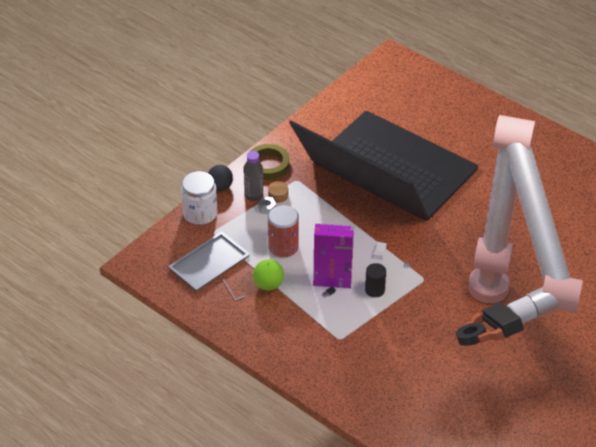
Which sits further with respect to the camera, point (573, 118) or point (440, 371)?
point (573, 118)

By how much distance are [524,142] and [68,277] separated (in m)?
1.836

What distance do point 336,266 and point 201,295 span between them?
324 millimetres

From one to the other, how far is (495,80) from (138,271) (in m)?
2.111

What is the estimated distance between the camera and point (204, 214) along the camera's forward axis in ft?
11.071

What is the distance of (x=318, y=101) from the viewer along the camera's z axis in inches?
146.71

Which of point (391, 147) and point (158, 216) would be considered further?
point (158, 216)

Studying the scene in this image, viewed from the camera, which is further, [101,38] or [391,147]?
[101,38]

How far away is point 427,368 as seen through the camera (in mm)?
3095

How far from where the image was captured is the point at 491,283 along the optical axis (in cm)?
320.4

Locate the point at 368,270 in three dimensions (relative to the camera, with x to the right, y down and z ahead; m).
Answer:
(0.162, 0.108, 3.205)

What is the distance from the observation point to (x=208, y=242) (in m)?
3.346

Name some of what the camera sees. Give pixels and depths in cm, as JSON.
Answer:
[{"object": "bottle", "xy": [253, 177], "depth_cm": 340.1}, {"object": "tray", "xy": [209, 262], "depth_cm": 331.0}]

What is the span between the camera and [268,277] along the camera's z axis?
10.514 ft

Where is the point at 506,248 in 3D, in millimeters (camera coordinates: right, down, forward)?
(471, 56, 3144)

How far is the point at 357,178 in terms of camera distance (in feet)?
11.301

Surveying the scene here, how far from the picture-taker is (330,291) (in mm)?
3238

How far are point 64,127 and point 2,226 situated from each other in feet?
1.646
